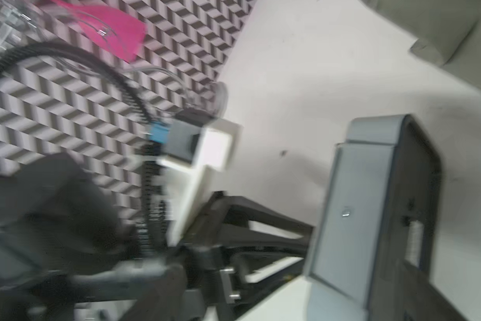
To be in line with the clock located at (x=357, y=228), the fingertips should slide 2.3 in right.
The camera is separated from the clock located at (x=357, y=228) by 6.3 in.
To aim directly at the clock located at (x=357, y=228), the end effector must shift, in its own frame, down.
